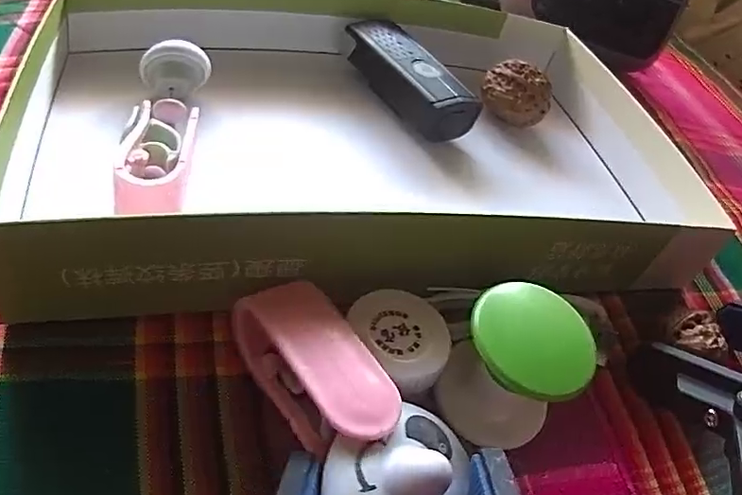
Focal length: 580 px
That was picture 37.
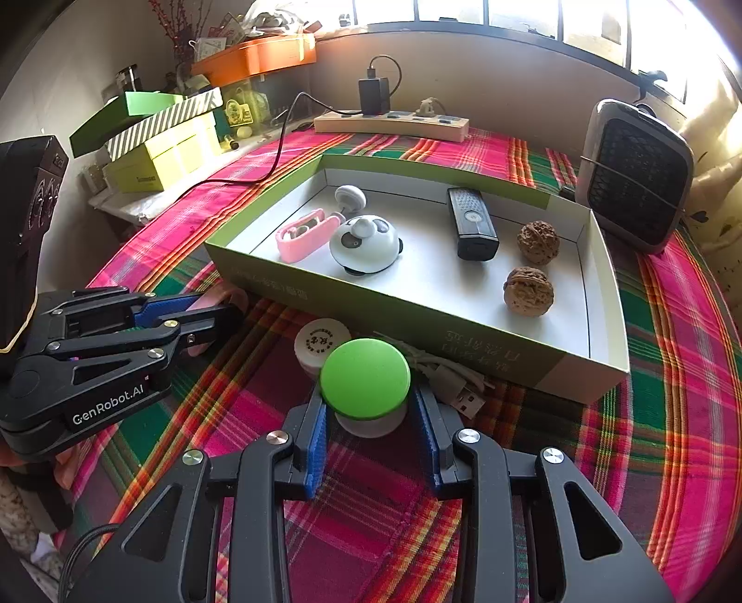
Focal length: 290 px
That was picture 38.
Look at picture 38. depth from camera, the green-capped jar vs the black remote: closer
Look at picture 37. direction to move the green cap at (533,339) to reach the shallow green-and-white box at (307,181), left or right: left
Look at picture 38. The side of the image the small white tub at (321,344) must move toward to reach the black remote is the right.
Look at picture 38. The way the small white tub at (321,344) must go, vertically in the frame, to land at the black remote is up.
